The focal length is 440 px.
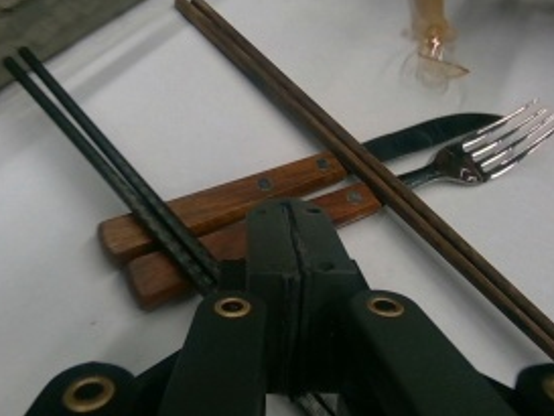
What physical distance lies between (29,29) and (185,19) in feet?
0.282

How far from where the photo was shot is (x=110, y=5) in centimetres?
21.2

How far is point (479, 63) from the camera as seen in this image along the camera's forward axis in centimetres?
26.6

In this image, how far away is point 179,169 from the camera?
17.5cm

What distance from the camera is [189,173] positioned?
0.175m

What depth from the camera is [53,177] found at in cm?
16.0

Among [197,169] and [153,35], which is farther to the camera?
[153,35]

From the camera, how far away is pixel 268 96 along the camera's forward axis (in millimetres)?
211

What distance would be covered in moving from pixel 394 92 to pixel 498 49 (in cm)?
9.4

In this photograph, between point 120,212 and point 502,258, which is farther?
point 502,258

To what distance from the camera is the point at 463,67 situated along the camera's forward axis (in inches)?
10.22

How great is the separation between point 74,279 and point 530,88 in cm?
25.8

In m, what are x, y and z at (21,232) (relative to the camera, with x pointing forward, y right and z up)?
(0.145, -0.088, -0.008)

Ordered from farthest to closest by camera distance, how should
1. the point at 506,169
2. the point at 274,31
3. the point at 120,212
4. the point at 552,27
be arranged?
1. the point at 552,27
2. the point at 274,31
3. the point at 506,169
4. the point at 120,212

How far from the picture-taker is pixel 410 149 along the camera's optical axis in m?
0.202

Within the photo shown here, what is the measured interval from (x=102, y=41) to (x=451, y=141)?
0.175 metres

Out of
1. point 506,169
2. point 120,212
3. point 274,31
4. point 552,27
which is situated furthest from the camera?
point 552,27

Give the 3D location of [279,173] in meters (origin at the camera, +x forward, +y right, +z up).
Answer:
(0.170, 0.000, 0.013)

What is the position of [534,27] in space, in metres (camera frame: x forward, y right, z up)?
(0.305, 0.170, 0.120)

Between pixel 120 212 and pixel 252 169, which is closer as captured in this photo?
pixel 120 212

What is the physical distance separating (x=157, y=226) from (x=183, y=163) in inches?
1.69

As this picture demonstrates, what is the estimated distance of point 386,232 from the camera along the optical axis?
0.585ft
